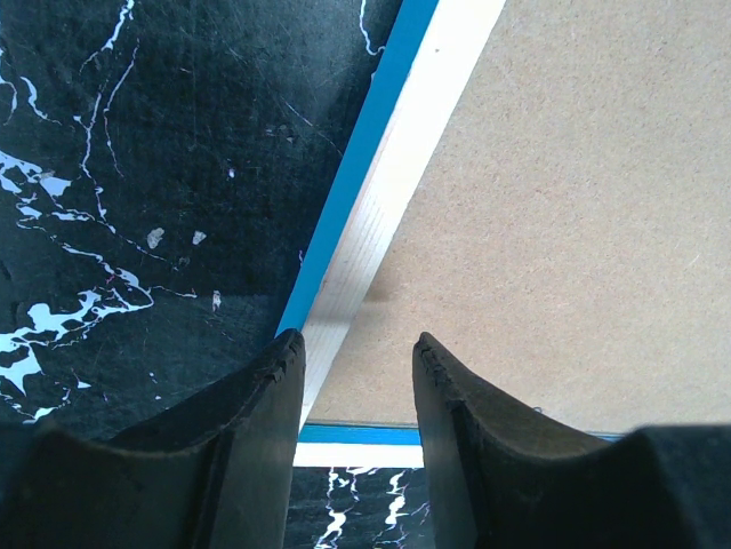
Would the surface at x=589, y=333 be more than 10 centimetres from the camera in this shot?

Yes.

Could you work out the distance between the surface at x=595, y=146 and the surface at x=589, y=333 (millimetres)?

86 millimetres.

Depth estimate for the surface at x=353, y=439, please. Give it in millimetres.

220 millimetres.

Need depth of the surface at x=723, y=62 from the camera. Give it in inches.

5.6 inches.

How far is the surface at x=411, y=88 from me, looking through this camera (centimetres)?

12.9 centimetres.

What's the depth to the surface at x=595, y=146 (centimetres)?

15.2 centimetres.

